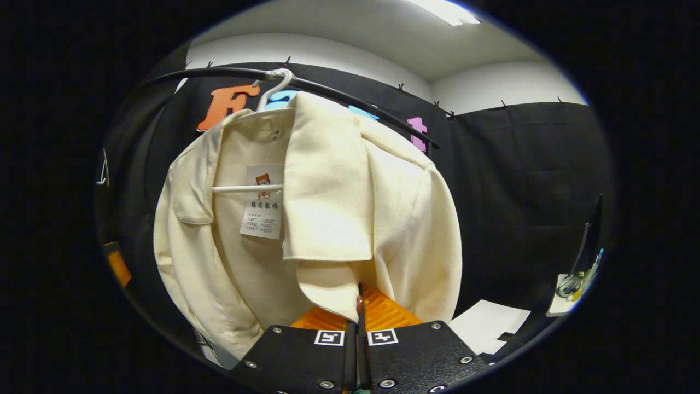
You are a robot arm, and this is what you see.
jacket position in the image: (x=339, y=208)
camera range to pixel (x=257, y=131) (m): 0.190
depth of pixel (x=349, y=191) (m): 0.120
